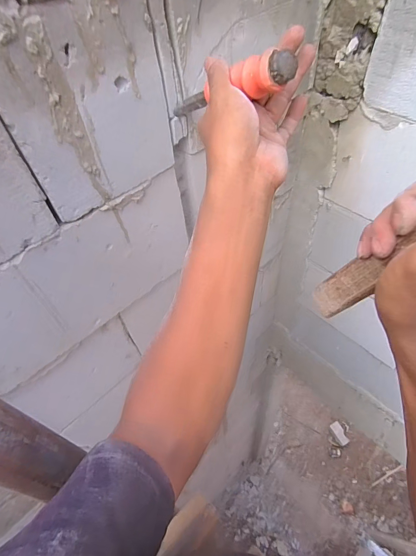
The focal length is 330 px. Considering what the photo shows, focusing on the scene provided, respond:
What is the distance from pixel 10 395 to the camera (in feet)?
1.58

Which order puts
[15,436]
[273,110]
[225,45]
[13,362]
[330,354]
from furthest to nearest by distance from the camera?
[330,354] > [13,362] > [225,45] > [273,110] > [15,436]

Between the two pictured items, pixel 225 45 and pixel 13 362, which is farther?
pixel 13 362

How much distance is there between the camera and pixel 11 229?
35.3 centimetres

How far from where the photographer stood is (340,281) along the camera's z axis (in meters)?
0.29

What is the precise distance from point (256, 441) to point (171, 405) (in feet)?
8.15

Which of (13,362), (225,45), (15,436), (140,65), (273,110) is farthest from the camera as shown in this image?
(13,362)

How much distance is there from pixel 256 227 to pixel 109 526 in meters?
0.23

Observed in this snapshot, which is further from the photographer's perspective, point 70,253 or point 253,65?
point 70,253

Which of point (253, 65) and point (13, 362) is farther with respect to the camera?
point (13, 362)

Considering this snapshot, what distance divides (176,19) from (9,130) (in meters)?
0.20

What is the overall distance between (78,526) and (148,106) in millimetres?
389

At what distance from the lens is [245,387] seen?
1477 millimetres

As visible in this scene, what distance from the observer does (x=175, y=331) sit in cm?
28.5

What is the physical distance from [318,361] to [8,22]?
3.644 ft

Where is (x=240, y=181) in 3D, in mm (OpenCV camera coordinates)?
(25, -75, 260)

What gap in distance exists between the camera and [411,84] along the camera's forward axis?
47.0cm

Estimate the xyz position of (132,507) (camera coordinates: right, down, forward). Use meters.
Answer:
(-0.051, 0.155, 0.226)

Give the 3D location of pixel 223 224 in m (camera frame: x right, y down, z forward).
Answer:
(0.012, -0.043, 0.269)

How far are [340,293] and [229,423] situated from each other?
4.800 feet

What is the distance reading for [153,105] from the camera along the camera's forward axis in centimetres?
38.2

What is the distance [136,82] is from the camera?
1.162ft

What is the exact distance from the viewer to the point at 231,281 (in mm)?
278
